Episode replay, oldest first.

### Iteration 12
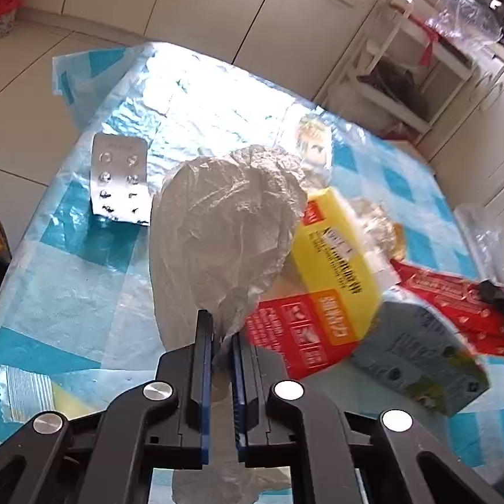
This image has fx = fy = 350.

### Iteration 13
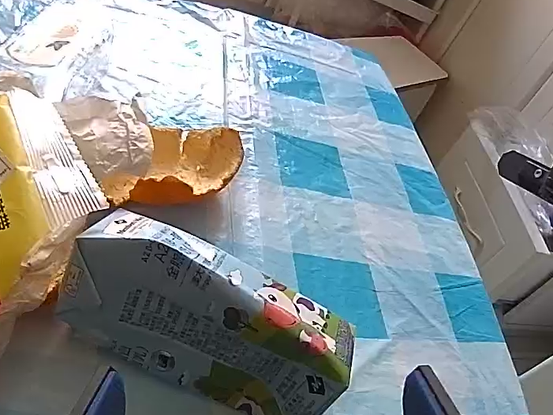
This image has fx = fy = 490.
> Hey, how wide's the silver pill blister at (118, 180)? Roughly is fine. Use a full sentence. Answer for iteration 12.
In reality, the silver pill blister at (118, 180) is 4 cm wide.
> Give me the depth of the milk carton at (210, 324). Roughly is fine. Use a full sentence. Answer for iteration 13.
By my estimate, the milk carton at (210, 324) is 20 cm from the camera.
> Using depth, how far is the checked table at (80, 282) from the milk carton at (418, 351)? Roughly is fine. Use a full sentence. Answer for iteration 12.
A string stretched from the checked table at (80, 282) to the milk carton at (418, 351) would measure 22 cm.
